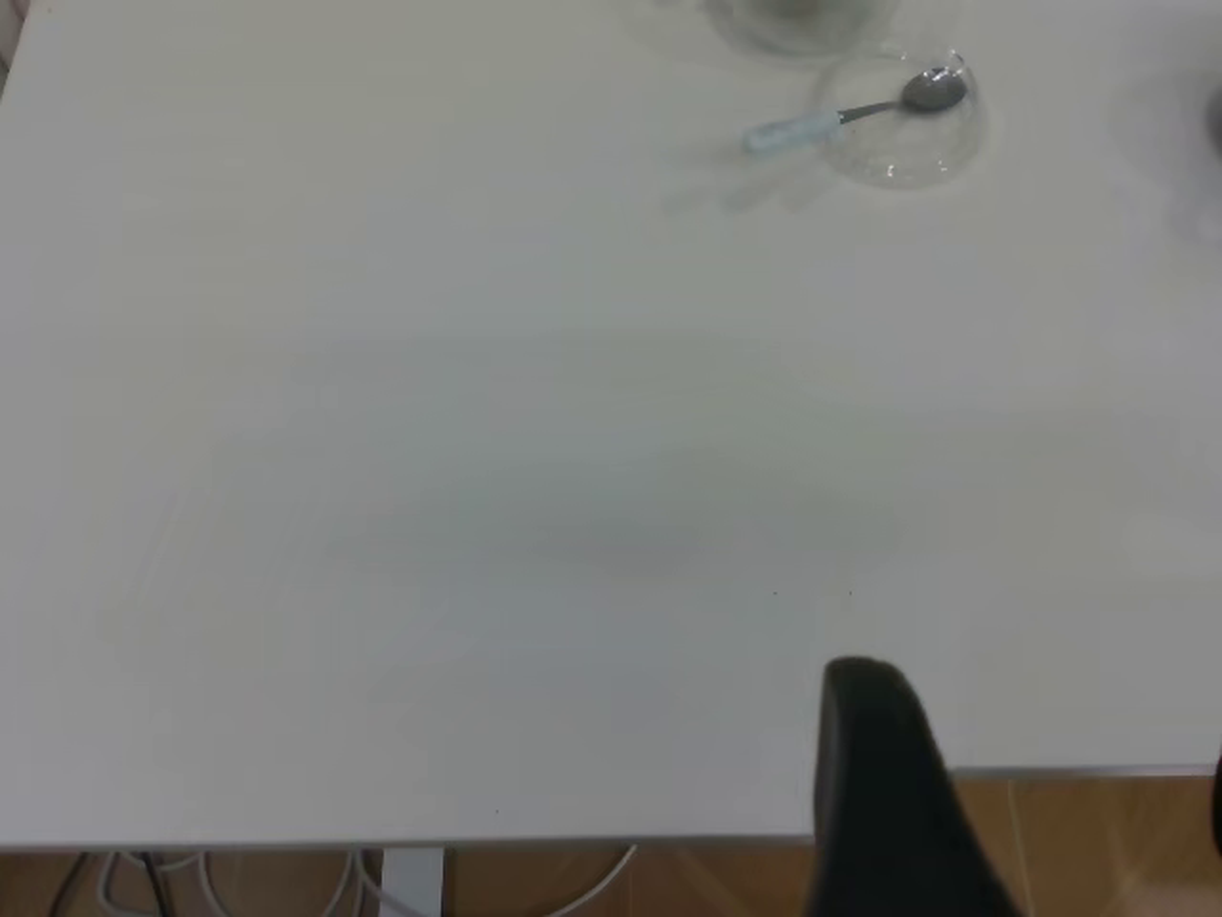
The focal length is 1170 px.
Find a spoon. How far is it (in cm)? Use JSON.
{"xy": [936, 90], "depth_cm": 60.1}
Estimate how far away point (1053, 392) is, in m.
0.53
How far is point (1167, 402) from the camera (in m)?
0.53
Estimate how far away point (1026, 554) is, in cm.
49.4
